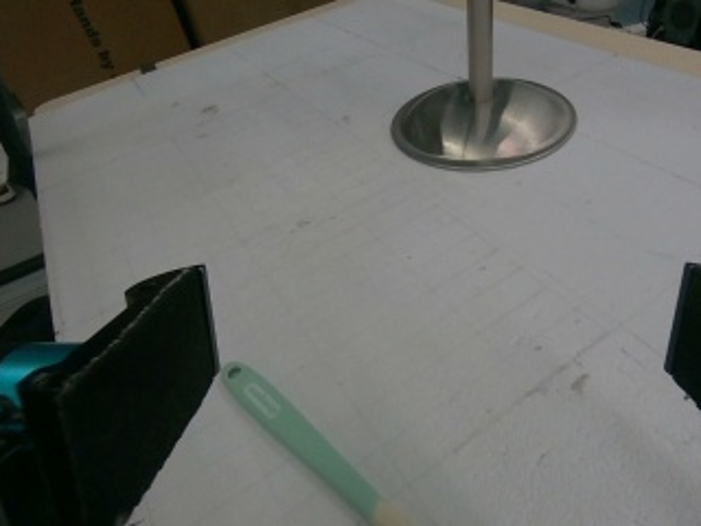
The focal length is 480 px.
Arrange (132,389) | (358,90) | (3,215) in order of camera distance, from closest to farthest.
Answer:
(132,389) < (358,90) < (3,215)

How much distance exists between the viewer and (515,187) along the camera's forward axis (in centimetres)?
31.1

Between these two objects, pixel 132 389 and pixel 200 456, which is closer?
pixel 132 389

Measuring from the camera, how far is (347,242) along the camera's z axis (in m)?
0.305

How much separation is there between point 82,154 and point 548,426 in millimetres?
471

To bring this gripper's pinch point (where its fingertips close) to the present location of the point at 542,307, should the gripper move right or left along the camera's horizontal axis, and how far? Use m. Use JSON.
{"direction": "right", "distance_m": 0.080}

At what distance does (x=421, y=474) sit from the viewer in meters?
0.192

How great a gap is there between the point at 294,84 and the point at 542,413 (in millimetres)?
416

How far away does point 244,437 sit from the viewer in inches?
8.72

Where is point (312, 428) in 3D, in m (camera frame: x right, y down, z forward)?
(-0.017, 0.074, 0.216)

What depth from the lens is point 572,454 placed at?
18.4cm

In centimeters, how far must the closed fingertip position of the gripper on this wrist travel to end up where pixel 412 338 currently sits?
13.5

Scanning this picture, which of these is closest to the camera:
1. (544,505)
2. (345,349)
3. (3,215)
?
(544,505)

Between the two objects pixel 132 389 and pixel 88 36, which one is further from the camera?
pixel 88 36

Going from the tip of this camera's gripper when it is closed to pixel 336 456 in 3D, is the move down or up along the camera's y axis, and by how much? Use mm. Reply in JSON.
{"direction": "down", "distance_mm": 75}

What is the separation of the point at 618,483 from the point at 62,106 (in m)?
0.649

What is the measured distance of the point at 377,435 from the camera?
209mm

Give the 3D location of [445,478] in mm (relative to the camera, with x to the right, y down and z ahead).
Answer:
(38, 87, 189)

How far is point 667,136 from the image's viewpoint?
12.55 inches

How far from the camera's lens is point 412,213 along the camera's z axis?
312 millimetres

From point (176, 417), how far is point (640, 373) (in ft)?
0.655

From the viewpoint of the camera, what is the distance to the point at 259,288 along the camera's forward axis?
11.46 inches

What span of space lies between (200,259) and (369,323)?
0.432ft

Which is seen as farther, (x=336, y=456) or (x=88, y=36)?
(x=88, y=36)

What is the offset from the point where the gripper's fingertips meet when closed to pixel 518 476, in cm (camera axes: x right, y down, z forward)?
(4.8, 7.8, 7.2)

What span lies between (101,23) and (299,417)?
6.267ft

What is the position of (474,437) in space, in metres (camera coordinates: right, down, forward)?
(0.053, 0.074, 0.198)
